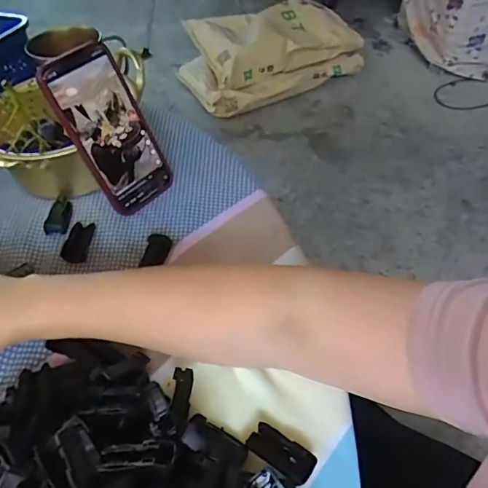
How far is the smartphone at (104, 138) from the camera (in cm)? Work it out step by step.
Edges: (65, 53), (145, 205)
Physical size across the line of sight ≈ 17.2 cm
Size in pixels = √((145 − 65)² + (205 − 53)²) = 172 px
Focal length ≈ 470 px
Distance = focal length × physical size / size in pixels = 470 × 17.2 / 172 = 47.0 cm
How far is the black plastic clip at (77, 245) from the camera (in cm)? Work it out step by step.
Edges: (81, 222), (69, 263)
Physical size across the line of sight ≈ 4.1 cm
Size in pixels = √((81 − 69)² + (263 − 222)²) = 43 px
Distance = focal length × physical size / size in pixels = 470 × 4.1 / 43 = 44.8 cm
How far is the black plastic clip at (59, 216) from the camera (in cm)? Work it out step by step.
Edges: (63, 198), (52, 234)
Physical size across the line of sight ≈ 3.9 cm
Size in pixels = √((63 − 52)² + (234 − 198)²) = 38 px
Distance = focal length × physical size / size in pixels = 470 × 3.9 / 38 = 48.2 cm
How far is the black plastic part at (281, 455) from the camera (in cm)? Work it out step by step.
Edges: (250, 435), (309, 477)
Physical size across the line of sight ≈ 4.9 cm
Size in pixels = √((309 − 250)² + (477 − 435)²) = 72 px
Distance = focal length × physical size / size in pixels = 470 × 4.9 / 72 = 32.0 cm
